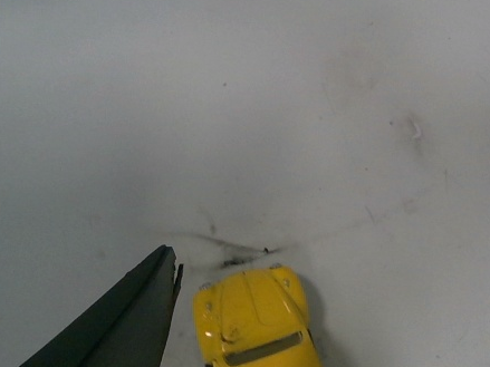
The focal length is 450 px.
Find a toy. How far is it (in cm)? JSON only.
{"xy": [258, 334], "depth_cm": 16.3}
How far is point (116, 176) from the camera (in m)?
0.227
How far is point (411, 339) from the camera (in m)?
0.197
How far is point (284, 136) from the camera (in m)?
0.252
